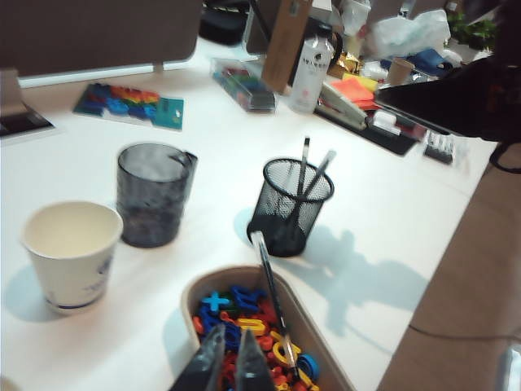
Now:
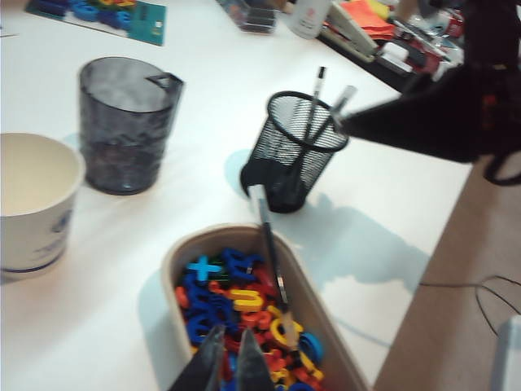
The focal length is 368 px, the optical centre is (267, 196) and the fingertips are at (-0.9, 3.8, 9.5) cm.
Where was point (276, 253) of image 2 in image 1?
[275, 287]
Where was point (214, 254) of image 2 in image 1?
[224, 290]
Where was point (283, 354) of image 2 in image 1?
[284, 371]
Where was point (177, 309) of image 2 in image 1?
[195, 335]
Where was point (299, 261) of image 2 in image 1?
[296, 293]
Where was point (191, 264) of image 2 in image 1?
[205, 298]
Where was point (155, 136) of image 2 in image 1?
[175, 199]
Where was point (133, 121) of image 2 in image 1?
[158, 189]
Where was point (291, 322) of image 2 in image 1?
[289, 344]
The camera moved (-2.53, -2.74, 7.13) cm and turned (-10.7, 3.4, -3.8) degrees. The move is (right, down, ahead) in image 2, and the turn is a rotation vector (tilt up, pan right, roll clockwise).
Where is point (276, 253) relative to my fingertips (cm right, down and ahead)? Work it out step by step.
Match in image 1: (275, 287)
Lens distortion: small
With the camera's turn undone = (275, 287) rotated by (10.7, -3.4, 3.8) degrees = (250, 216)
Shift in y = 216 - 253 = -37 px
Pixels from centre = 216 - 196 = 20 px
Depth = (focal length · move down - pixels from centre · move ahead) / shift = (368 · (-2.74) - 20 · 7.13) / (-37) = (-1008.32 - 142.6) / (-37) = -1150.92 / (-37) = 31.1 cm
Right of the camera = (x - centre x) · depth / focal length = (276 - 267) · 31.1 / 368 = 0.8 cm
Down from the camera = (y - centre y) · depth / focal length = (253 - 196) · 31.1 / 368 = 4.8 cm
From the fingertips = (right, down, depth) - fingertips = (0.8, 4.8, 31.1) - (-0.9, 3.8, 9.5) = (1.7, 1.0, 21.6) cm
Between the fingers? no
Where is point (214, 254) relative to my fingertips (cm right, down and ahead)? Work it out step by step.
Match in image 1: (224, 290)
Lens distortion: small
With the camera's turn undone = (224, 290) rotated by (10.7, -3.4, 3.8) degrees = (199, 216)
Shift in y = 216 - 254 = -38 px
Pixels from centre = 216 - 196 = 20 px
Depth = (focal length · move down - pixels from centre · move ahead) / shift = (368 · (-2.74) - 20 · 7.13) / (-38) = (-1008.32 - 142.6) / (-38) = -1150.92 / (-38) = 30.3 cm
Right of the camera = (x - centre x) · depth / focal length = (214 - 267) · 30.3 / 368 = -4.4 cm
Down from the camera = (y - centre y) · depth / focal length = (254 - 196) · 30.3 / 368 = 4.8 cm
From the fingertips = (right, down, depth) - fingertips = (-4.4, 4.8, 30.3) - (-0.9, 3.8, 9.5) = (-3.5, 1.0, 20.8) cm
Between the fingers? no
